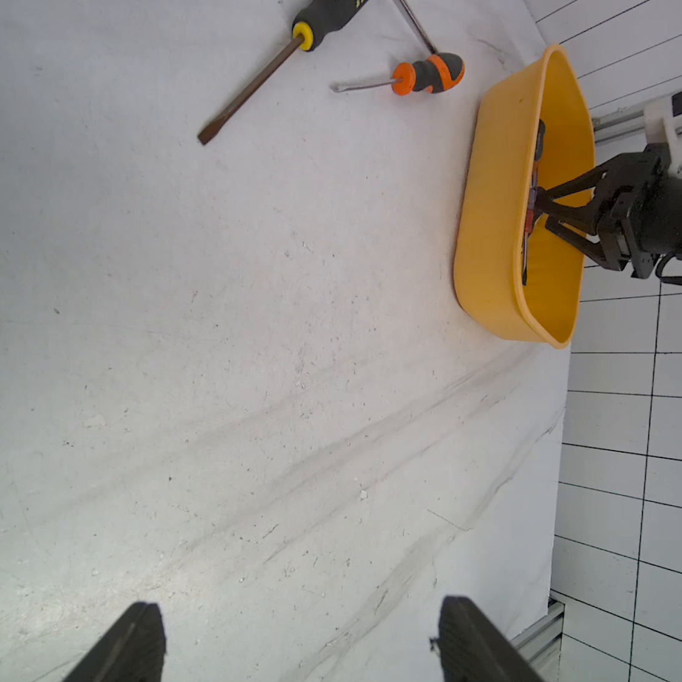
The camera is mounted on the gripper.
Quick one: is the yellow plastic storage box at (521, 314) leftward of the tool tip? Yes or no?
No
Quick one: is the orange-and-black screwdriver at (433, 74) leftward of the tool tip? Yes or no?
No
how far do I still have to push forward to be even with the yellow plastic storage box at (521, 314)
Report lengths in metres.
I'd say 0.273 metres.
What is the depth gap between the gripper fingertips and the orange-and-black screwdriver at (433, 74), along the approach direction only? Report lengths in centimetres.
32.8 centimetres in the pointing direction.
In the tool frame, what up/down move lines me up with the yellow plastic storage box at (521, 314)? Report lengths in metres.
The gripper should go 0.028 metres down.
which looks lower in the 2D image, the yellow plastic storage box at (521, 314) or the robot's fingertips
The robot's fingertips are lower in the 2D image.
